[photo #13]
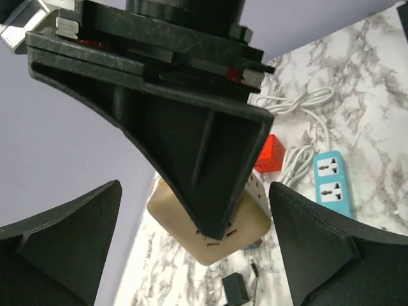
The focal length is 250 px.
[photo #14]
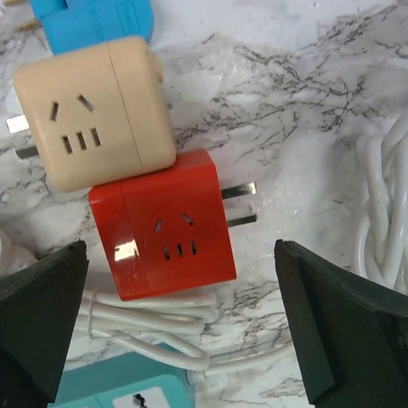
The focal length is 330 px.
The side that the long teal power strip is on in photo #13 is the right.
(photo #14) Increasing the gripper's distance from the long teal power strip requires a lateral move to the right.
